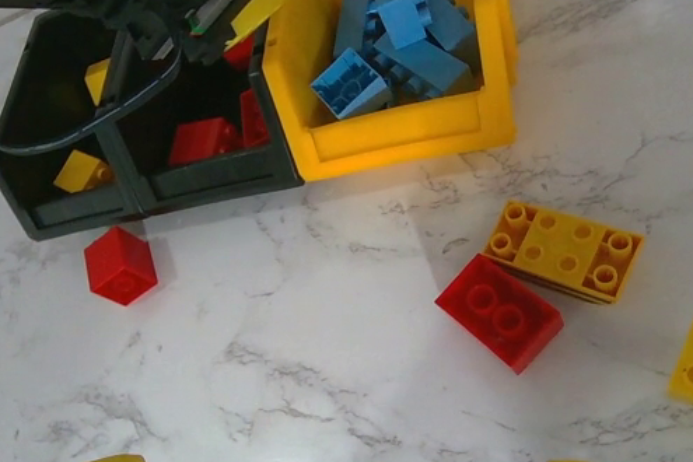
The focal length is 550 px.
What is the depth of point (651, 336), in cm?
23.7
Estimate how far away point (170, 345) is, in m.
0.36
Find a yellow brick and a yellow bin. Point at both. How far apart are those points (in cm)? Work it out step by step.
Yellow brick: pixel (567, 252), depth ≈ 24.5 cm
Yellow bin: pixel (471, 122), depth ≈ 27.5 cm
Gap across the image ≈ 7.5 cm
Depth gap = 27.5 − 24.5 = 3.0 cm
Straight-line distance = √(gap across the image² + depth gap²) = √(7.5² + 3.0²) = 8.1 cm
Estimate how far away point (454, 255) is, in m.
0.29
